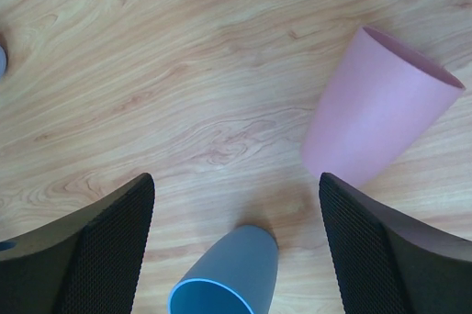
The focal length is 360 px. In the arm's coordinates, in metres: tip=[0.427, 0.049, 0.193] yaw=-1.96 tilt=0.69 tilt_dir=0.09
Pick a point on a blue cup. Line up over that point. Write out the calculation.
Blue cup: at (219, 302)
Spot straight below the gripper: (310, 107)
Gap right in the picture ≈ -0.064 m
Gap up in the picture ≈ -0.178 m
Picture right, in the arm's axes = (cos(yaw), sin(yaw)) = (cos(-1.96), sin(-1.96)) = (-0.379, -0.925)
Picture up, in the arm's axes = (-sin(yaw), cos(yaw)) = (0.925, -0.379)
Move = gap right × picture right + gap up × picture up = -0.064 × (-0.379, -0.925) + (-0.178) × (0.925, -0.379) = (-0.140, 0.127) m
New position = tip + move = (0.427, 0.049) + (-0.140, 0.127) = (0.287, 0.176) m
Length of the move = √((-0.140)² + 0.127²) = 0.189 m
Lined up before the move (within 0.02 m)? 0.189 ≥ 0.02, so no
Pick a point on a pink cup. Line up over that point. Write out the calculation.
Pink cup: at (387, 93)
Spot straight below the gripper: (310, 107)
Gap right in the picture ≈ 0.057 m
Gap up in the picture ≈ 0.027 m
Picture right, in the arm's axes = (cos(yaw), sin(yaw)) = (cos(-1.96), sin(-1.96)) = (-0.379, -0.925)
Picture up, in the arm's axes = (-sin(yaw), cos(yaw)) = (0.925, -0.379)
Move = gap right × picture right + gap up × picture up = 0.057 × (-0.379, -0.925) + 0.027 × (0.925, -0.379) = (0.003, -0.063) m
New position = tip + move = (0.427, 0.049) + (0.003, -0.063) = (0.430, -0.014) m
Length of the move = √(0.003² + (-0.063)²) = 0.063 m
Lined up before the move (within 0.02 m)? 0.063 ≥ 0.02, so no
